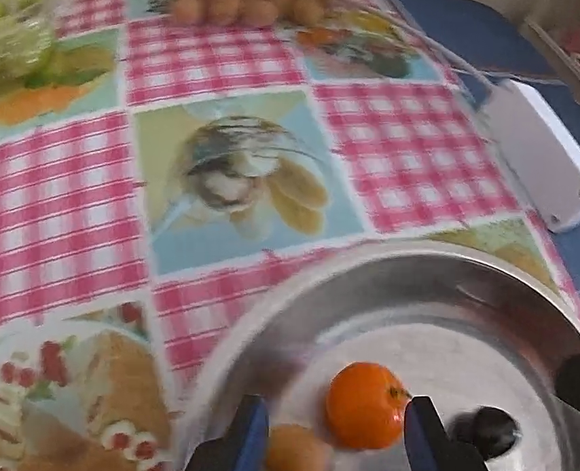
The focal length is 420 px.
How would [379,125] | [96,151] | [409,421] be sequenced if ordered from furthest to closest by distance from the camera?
[379,125] > [96,151] > [409,421]

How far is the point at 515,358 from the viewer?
20.1 cm

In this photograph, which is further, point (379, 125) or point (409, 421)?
point (379, 125)

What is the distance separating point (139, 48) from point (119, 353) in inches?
9.20

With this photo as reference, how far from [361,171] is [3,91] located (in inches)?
10.78

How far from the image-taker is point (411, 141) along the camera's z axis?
0.277 metres

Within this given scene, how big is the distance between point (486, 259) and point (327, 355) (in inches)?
3.72

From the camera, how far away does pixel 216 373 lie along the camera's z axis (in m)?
0.149

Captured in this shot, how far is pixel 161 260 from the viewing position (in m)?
0.204

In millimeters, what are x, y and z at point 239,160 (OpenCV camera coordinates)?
(-30, -45, 243)

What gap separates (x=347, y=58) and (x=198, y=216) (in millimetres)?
184

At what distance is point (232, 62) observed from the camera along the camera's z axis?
286mm

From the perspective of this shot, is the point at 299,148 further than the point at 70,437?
Yes

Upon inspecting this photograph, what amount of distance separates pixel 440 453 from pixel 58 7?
1.149 ft

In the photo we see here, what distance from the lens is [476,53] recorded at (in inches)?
14.74

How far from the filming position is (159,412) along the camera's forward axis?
0.167 metres

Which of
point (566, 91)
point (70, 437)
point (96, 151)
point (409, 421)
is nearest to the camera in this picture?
point (409, 421)

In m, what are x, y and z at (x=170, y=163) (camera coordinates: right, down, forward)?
(-0.069, -0.043, 0.234)

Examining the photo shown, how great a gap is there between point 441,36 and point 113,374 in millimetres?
409

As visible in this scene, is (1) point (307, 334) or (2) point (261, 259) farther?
(2) point (261, 259)

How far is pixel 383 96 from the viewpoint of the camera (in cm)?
29.5

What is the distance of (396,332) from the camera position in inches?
7.87

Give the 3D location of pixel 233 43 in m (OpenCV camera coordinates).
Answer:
(-0.047, -0.153, 0.303)
